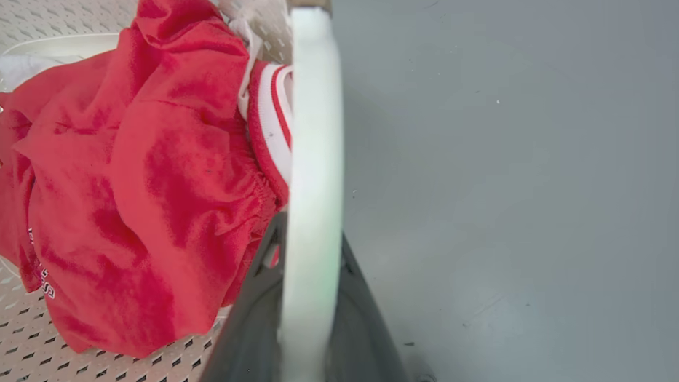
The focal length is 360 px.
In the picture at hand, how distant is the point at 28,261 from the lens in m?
0.20

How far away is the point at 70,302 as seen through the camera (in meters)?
0.18

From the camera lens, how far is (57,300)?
0.588ft

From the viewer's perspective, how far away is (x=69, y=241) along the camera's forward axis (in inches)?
6.73

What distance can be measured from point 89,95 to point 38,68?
3.38 inches

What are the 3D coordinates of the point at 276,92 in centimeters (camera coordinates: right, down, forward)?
(-3.0, -4.7, 17.0)

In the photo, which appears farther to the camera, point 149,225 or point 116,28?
point 116,28

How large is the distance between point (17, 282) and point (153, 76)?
18.5 centimetres

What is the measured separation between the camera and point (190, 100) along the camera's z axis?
16.6cm

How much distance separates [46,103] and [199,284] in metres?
0.14

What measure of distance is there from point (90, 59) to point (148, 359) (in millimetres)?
180

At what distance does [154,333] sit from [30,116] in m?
0.16

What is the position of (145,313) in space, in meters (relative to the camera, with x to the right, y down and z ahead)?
(-0.103, 0.065, 0.179)

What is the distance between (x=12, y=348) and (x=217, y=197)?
154 millimetres

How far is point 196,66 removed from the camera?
0.17m

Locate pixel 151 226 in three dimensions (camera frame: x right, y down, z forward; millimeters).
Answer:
(-88, 16, 158)

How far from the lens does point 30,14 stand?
0.21 meters

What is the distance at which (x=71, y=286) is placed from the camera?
0.556 feet

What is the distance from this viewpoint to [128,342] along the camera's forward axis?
0.581 ft
